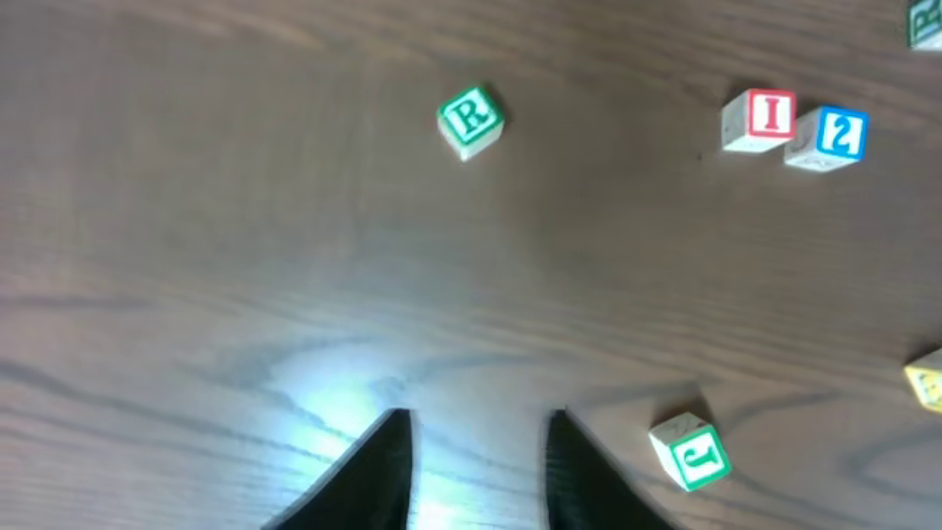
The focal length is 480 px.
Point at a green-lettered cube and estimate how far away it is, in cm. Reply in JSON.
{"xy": [468, 115], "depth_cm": 28.2}
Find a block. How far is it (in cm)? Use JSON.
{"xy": [685, 439], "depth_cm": 27.8}
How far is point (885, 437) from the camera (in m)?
0.31
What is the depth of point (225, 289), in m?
0.30
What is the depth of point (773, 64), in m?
0.32
